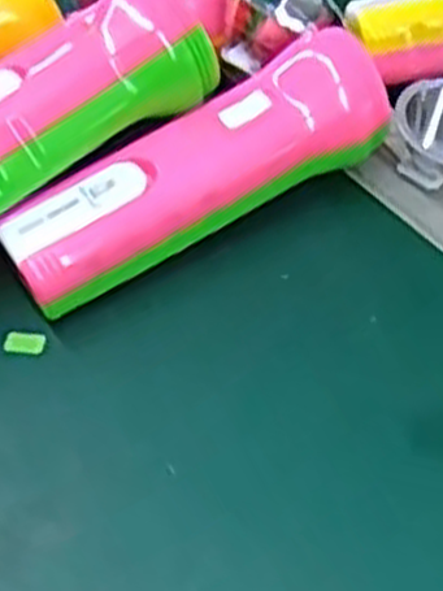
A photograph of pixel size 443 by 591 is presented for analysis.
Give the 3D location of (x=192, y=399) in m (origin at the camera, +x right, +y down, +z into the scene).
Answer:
(-0.010, 0.038, 0.375)

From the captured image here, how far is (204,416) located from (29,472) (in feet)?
0.21

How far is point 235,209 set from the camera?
16.00 inches

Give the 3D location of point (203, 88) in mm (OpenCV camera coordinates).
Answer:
(-7, -76, 405)

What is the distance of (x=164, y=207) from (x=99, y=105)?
0.04m

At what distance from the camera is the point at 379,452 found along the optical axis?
0.35 meters

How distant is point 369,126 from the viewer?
405 millimetres

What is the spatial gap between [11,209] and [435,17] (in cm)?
19.3

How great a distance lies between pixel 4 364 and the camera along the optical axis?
0.39 meters

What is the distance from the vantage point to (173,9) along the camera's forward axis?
1.393ft

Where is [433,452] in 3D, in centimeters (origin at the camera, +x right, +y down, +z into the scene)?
(7.3, 5.4, 35.1)

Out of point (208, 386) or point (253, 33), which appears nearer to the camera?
point (208, 386)

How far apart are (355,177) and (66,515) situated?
0.18m

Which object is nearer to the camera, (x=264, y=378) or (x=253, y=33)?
(x=264, y=378)

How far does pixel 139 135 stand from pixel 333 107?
7.3cm

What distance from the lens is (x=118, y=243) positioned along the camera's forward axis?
388 mm

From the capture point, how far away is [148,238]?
391 mm

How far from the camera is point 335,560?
334 millimetres

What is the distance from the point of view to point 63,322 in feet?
1.31

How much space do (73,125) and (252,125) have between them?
0.07 meters
